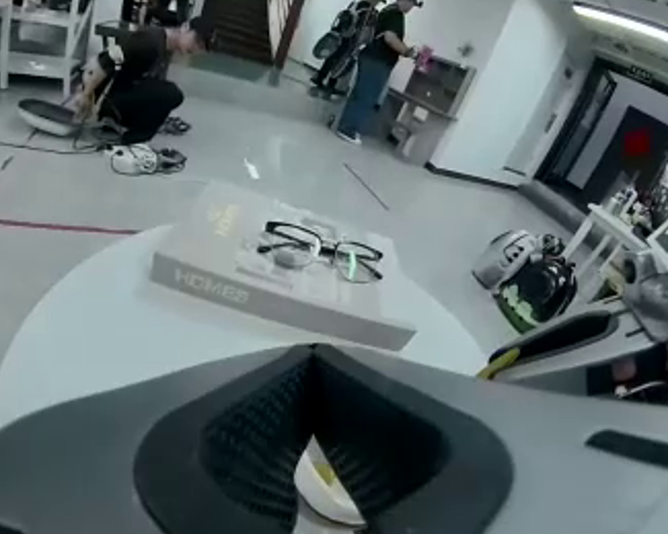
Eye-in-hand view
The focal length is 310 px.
[INFO] depth at the spot at pixel x=574, y=210: 3.96 metres
[INFO] estimated 3D distance, the spot at pixel x=506, y=81 to the spot at pixel x=547, y=64: 0.89 metres
[INFO] depth excess of the spot at pixel x=506, y=81 over the spot at pixel x=155, y=99: 1.65 metres
[INFO] farther item, the spot at pixel x=397, y=350 vs the spot at pixel x=91, y=222: The spot at pixel x=91, y=222
[INFO] the spot at pixel x=547, y=64 distance from lens: 3.10 metres
